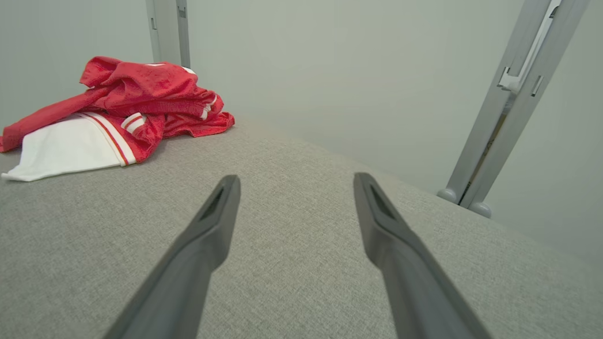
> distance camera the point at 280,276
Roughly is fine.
0.22 m
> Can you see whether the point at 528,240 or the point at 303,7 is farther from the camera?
The point at 303,7
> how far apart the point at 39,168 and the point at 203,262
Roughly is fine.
0.35 m
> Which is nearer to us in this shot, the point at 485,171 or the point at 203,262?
The point at 203,262
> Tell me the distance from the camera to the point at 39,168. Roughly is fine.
0.30 m
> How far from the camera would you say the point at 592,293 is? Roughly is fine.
0.26 m
